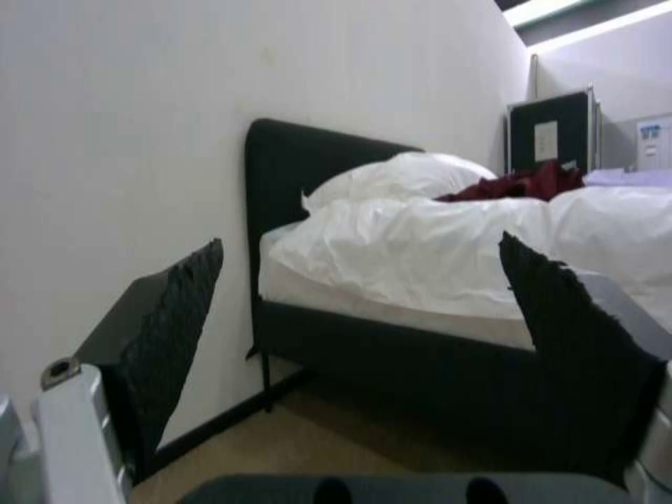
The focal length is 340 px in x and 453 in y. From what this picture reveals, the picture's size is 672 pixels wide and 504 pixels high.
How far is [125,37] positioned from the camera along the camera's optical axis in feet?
2.758

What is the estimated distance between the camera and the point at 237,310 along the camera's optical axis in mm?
1136

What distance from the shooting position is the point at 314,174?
50.40 inches

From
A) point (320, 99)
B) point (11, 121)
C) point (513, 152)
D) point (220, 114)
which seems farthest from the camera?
point (513, 152)

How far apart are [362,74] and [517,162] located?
2.426 meters

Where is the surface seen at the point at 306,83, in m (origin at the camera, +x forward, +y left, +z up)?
(1.315, 0.118, 0.487)

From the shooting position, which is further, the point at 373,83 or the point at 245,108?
the point at 373,83

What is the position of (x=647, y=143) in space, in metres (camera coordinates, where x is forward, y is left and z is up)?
(2.973, -2.732, 0.707)

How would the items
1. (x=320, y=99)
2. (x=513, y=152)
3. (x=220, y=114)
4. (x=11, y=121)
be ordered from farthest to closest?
(x=513, y=152) > (x=320, y=99) > (x=220, y=114) > (x=11, y=121)

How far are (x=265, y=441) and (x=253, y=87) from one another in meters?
0.855

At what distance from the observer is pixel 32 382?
741 millimetres

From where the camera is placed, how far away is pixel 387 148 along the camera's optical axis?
5.456ft

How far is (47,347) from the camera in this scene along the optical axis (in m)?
0.754

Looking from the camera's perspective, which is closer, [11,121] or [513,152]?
[11,121]

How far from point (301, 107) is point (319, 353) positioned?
2.343ft

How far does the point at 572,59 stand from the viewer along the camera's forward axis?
12.249 feet

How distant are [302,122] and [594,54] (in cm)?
384.9

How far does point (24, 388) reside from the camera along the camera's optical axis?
28.69 inches

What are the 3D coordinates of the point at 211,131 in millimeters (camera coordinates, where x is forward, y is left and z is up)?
(1027, 381, 273)

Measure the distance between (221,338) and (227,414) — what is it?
190mm

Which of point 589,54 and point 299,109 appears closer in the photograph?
point 299,109

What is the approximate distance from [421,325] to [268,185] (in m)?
0.654

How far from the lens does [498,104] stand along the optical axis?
3237 millimetres
